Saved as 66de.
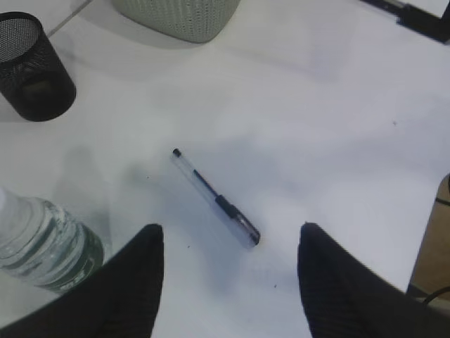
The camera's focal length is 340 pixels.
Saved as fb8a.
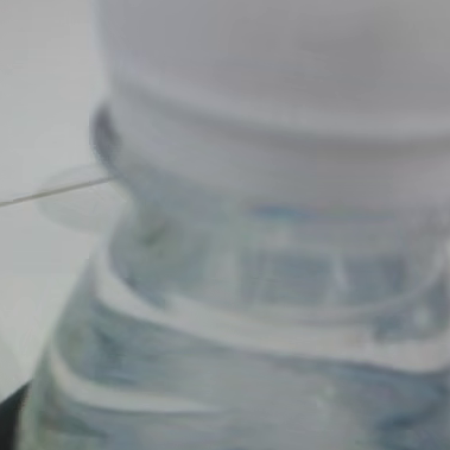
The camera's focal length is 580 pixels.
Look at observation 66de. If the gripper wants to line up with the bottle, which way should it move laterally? left
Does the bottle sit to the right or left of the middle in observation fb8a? right
